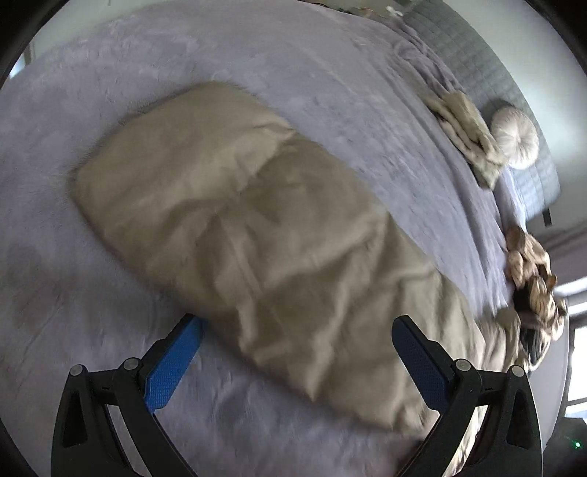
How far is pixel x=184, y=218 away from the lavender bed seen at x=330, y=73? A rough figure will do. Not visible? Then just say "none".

~224 mm

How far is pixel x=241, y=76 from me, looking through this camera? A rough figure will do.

About 133 mm from the camera.

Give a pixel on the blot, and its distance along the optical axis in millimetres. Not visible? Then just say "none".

none

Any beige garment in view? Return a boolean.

true

